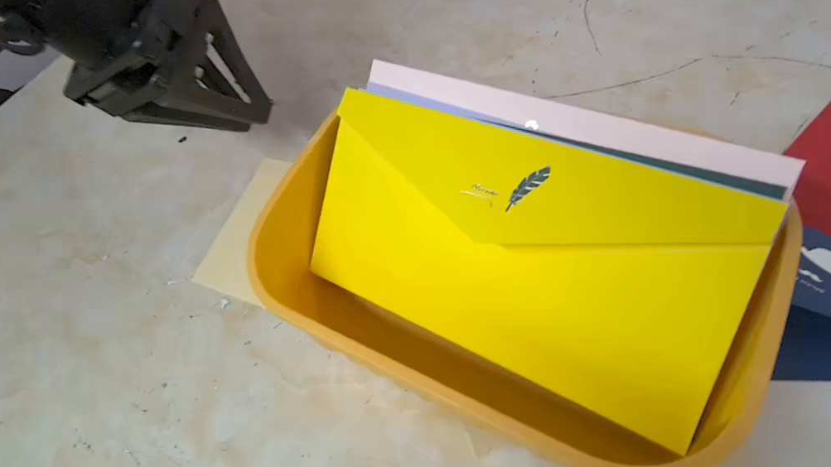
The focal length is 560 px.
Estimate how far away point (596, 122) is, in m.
0.274
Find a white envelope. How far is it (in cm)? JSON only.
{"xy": [609, 132], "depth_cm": 27.0}
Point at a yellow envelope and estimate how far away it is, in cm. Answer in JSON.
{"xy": [582, 263], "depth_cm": 26.1}
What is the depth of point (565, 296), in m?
0.267
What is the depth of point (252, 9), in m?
0.561
